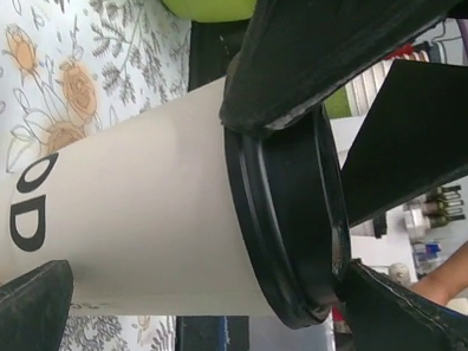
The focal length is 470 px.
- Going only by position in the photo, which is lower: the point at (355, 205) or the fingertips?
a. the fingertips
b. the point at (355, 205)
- a
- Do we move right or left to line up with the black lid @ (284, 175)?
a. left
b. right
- b
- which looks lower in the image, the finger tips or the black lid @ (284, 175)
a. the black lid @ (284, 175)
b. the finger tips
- b
